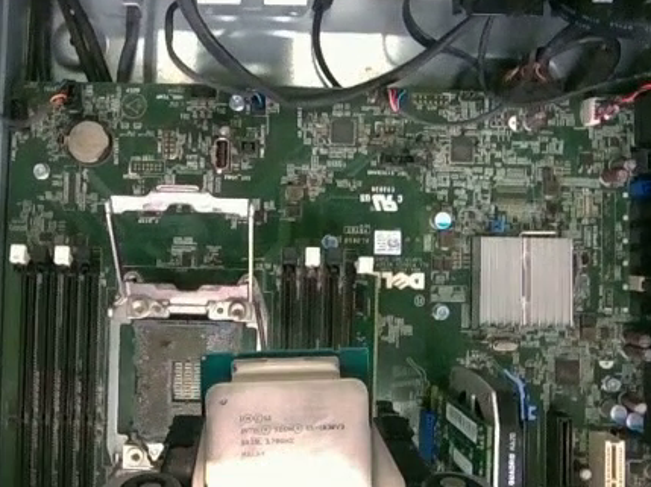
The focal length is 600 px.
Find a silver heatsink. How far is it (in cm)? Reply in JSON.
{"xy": [522, 273], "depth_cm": 28.0}
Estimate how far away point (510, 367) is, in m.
0.287
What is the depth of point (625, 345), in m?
0.286
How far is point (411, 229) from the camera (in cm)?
29.0
